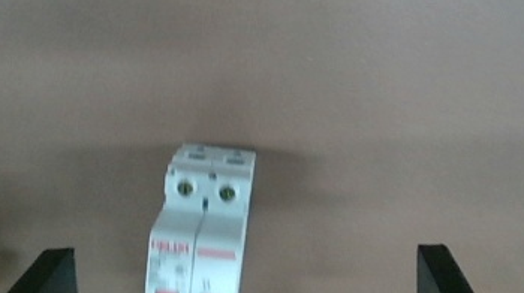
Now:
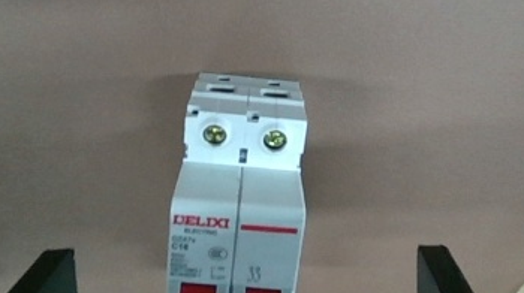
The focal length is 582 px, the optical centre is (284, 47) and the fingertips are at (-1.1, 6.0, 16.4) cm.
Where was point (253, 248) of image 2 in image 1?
[205, 267]
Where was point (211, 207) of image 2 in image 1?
[177, 236]
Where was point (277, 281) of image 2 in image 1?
[222, 292]
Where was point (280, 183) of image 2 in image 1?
[229, 223]
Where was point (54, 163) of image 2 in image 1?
[73, 209]
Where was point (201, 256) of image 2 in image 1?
[169, 272]
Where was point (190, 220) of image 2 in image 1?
[163, 245]
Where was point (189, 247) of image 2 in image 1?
[161, 265]
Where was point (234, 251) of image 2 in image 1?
[192, 269]
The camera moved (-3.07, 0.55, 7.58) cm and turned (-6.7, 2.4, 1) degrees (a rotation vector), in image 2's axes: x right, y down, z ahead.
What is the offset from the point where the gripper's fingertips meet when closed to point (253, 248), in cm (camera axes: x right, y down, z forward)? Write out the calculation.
Match in image 1: (205, 267)
Lens distortion: small
With the camera's turn undone = (205, 267) rotated by (6.7, -2.4, -1) degrees = (186, 195)
Shift in x = 186 - 253 = -67 px
Pixels from centre = 186 - 284 = -98 px
Depth = (focal length * move right - pixels from centre * move ahead) / shift = (582 * (-3.07) - (-98) * 7.58) / (-67) = (-1786.74 - (-742.84)) / (-67) = -1043.9 / (-67) = 15.6 cm
Right of the camera = (x - centre x) * depth / focal length = (253 - 284) * 15.6 / 582 = -0.8 cm
Down from the camera = (y - centre y) * depth / focal length = (248 - 47) * 15.6 / 582 = 5.4 cm
From the fingertips = (right, down, depth) - fingertips = (-0.8, 5.4, 15.6) - (-1.1, 6.0, 16.4) = (0.3, -0.6, -0.8) cm
Is that point where the fingertips would close? yes
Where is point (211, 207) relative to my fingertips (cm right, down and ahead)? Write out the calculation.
Match in image 1: (177, 236)
Lens distortion: small
With the camera's turn undone = (177, 236) rotated by (6.7, -2.4, -1) degrees = (158, 166)
Shift in x = 158 - 211 = -53 px
Pixels from centre = 158 - 284 = -126 px
Depth = (focal length * move right - pixels from centre * move ahead) / shift = (582 * (-3.07) - (-126) * 7.58) / (-53) = (-1786.74 - (-955.08)) / (-53) = -831.66 / (-53) = 15.7 cm
Right of the camera = (x - centre x) * depth / focal length = (211 - 284) * 15.7 / 582 = -2.0 cm
Down from the camera = (y - centre y) * depth / focal length = (207 - 47) * 15.7 / 582 = 4.3 cm
From the fingertips = (right, down, depth) - fingertips = (-2.0, 4.3, 15.7) - (-1.1, 6.0, 16.4) = (-0.9, -1.7, -0.7) cm
Is that point where the fingertips would close? maybe
